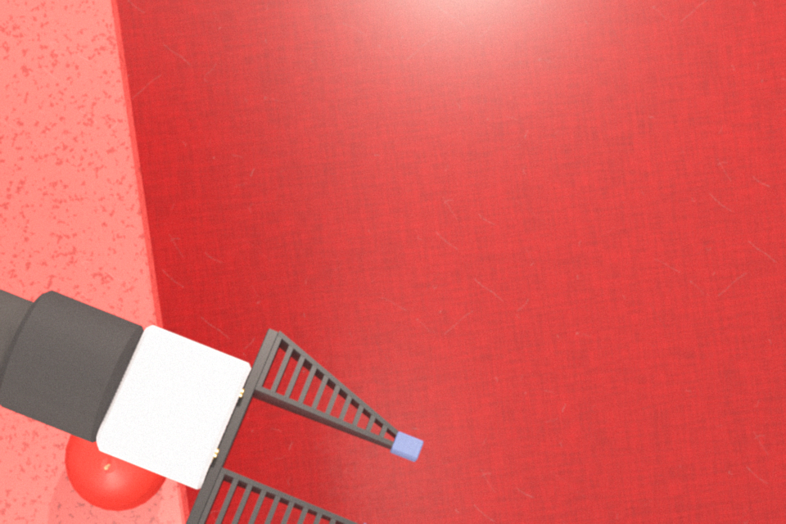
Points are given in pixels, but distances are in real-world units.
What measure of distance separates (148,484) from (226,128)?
818mm

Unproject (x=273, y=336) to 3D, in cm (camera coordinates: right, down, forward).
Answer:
(-6.3, 4.0, 77.9)

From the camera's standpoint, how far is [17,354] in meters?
0.73

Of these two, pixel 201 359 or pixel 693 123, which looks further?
pixel 693 123

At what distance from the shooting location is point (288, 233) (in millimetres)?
1817

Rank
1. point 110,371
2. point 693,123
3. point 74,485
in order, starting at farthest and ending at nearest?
point 693,123
point 74,485
point 110,371

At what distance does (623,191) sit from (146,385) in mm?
1149

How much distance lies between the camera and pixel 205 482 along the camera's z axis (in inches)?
29.43

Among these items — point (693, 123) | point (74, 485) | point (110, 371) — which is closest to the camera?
point (110, 371)

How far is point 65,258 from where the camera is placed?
1120 mm

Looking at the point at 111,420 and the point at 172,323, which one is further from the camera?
the point at 172,323

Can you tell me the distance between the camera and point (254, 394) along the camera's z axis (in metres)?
0.78

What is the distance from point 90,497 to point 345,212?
0.80m

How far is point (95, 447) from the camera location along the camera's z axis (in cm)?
105.3

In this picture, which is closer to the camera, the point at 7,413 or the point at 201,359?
the point at 201,359

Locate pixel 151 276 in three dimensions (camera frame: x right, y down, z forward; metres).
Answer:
(-0.185, 0.011, 1.131)

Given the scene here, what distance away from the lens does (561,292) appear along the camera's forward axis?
181.8 cm

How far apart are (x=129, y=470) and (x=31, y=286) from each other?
17.0 cm

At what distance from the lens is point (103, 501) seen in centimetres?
106.2

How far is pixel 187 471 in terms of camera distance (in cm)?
74.3

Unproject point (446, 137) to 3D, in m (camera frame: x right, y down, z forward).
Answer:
(0.066, -0.154, 1.814)

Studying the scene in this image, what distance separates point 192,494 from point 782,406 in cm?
73.6

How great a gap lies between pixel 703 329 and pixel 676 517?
234 mm
